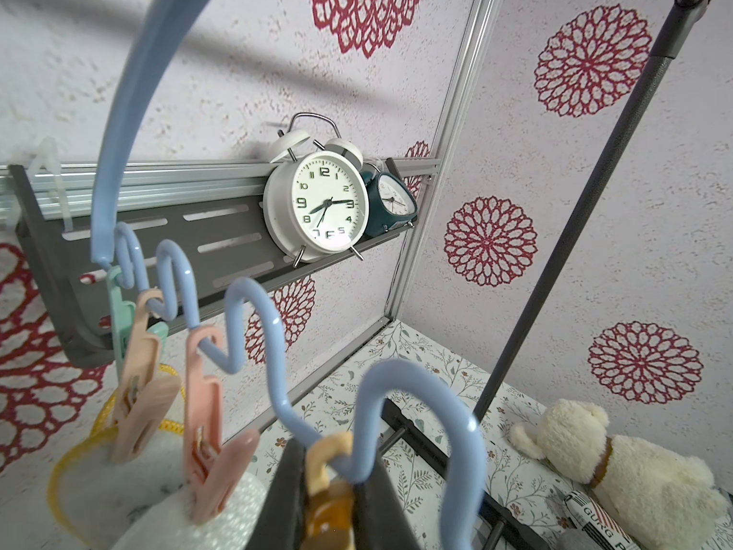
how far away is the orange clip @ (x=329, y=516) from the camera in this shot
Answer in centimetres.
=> It's 7.0 centimetres away.
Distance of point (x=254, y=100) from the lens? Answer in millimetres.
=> I'd estimate 345 millimetres.
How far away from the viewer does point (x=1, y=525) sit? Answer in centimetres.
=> Roughly 30.2 centimetres.
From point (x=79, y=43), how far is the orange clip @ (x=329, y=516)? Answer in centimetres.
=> Around 31.5 centimetres.
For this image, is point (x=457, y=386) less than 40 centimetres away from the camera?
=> No
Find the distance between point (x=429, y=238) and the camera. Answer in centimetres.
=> Somewhere near 92.5 centimetres.
